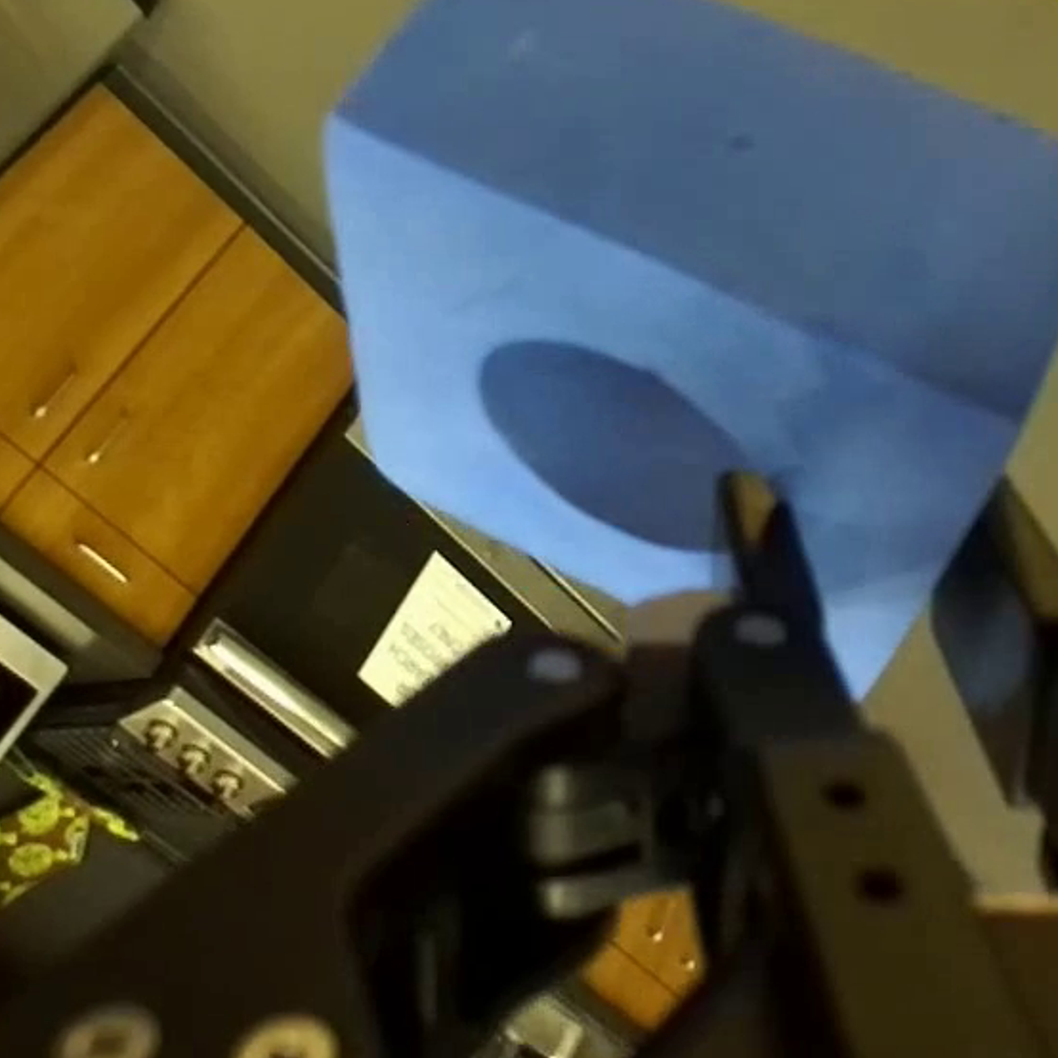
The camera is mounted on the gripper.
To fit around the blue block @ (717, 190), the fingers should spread 8.0 cm.
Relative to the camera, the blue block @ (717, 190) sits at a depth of 14.8 cm.
